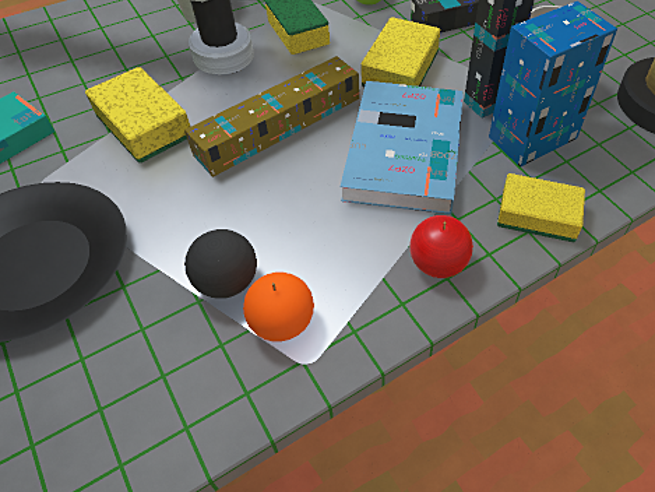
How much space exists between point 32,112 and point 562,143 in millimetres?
636

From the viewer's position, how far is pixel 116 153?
0.736 metres

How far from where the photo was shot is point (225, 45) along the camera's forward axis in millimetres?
791

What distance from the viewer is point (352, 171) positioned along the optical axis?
0.662 metres

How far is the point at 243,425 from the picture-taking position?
0.532 meters

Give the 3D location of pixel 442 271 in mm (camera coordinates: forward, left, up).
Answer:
(570, -112, -25)

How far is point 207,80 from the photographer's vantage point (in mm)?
807

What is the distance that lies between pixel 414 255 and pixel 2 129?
502 millimetres

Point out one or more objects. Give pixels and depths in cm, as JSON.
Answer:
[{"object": "plate", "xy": [20, 262], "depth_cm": 64.6}, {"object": "sponge", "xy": [138, 113], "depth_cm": 71.4}, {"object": "box", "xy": [273, 115], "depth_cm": 69.6}]

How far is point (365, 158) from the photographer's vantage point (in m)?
0.672

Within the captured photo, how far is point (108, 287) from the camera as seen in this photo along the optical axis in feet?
2.052

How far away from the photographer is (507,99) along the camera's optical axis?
64.6 centimetres

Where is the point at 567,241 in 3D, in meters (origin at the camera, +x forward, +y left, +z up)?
(0.616, -0.261, 0.005)
